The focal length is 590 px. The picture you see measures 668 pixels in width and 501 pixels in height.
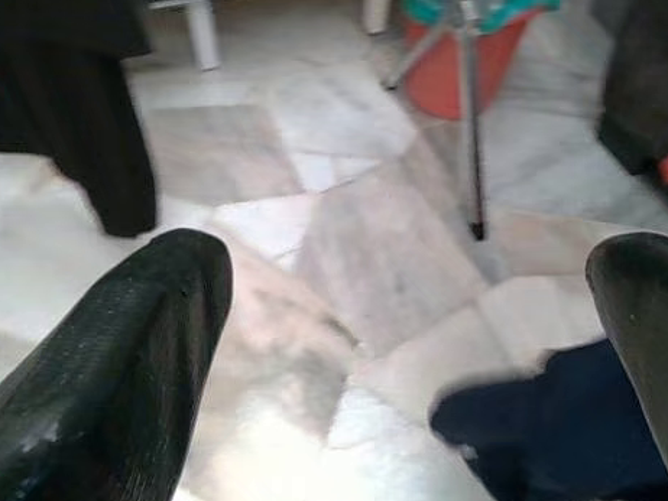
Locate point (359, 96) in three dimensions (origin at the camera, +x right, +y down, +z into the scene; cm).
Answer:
(5.4, -31.6, 117.7)

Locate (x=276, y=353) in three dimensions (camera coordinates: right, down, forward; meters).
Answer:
(-0.079, 0.147, 0.858)

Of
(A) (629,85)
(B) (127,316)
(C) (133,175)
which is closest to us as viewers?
(B) (127,316)

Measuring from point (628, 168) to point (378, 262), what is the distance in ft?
1.746

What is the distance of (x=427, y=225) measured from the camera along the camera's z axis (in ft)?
3.253

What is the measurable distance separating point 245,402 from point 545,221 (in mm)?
585

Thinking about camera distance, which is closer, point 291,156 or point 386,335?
point 386,335

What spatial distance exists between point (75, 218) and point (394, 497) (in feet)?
2.152

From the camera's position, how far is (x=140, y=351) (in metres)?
0.067

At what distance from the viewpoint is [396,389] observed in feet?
2.722

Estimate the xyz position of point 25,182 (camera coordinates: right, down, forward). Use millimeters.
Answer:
(-518, -116, 1021)

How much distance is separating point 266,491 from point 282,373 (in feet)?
0.514

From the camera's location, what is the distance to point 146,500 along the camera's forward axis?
7.1 cm

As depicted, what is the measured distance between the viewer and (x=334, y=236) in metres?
0.976

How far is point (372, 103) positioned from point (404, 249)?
0.361 m

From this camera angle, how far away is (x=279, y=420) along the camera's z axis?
0.804 metres

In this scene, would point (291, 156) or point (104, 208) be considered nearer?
point (104, 208)

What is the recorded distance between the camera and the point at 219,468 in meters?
0.769

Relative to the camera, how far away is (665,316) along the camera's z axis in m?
0.077

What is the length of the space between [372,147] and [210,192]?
0.308 meters

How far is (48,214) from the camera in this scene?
98.4cm

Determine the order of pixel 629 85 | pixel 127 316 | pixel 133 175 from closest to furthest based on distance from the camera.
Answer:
pixel 127 316 → pixel 133 175 → pixel 629 85

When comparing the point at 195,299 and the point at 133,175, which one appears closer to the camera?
the point at 195,299
